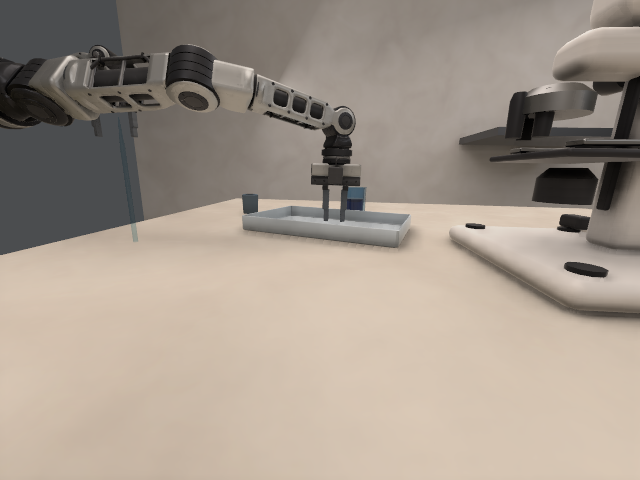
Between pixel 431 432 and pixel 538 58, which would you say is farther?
pixel 538 58

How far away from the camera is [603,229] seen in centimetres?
41.4

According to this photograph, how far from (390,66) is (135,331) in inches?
121.14

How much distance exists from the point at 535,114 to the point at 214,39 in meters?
3.207

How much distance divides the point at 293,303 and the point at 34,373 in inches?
7.76

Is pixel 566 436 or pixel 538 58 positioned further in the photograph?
pixel 538 58

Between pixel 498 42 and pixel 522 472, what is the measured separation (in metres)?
3.436

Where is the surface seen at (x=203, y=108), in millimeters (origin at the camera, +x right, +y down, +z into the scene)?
(-211, -239, 501)

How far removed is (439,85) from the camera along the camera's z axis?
8.677ft

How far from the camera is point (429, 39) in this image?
2.562 meters

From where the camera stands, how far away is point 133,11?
268.5cm

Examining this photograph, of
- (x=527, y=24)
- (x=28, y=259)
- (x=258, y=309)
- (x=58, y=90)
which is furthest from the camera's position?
(x=527, y=24)

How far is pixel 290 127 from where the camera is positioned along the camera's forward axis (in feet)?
9.287

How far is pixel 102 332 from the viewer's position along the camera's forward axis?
0.766 feet

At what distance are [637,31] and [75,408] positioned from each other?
65.4 cm

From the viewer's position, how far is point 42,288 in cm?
31.5

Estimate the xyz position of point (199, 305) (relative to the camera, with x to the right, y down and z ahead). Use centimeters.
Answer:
(-12.4, 6.7, 28.4)

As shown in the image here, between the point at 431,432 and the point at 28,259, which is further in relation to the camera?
the point at 28,259

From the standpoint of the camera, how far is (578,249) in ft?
1.334

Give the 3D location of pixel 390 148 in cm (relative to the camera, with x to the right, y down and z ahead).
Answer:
(71.7, -93.1, 280.9)

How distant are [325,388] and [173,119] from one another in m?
3.407

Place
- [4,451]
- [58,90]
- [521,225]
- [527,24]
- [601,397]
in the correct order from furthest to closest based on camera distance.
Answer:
[527,24] → [521,225] → [58,90] → [601,397] → [4,451]

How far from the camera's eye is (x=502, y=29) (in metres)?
2.504
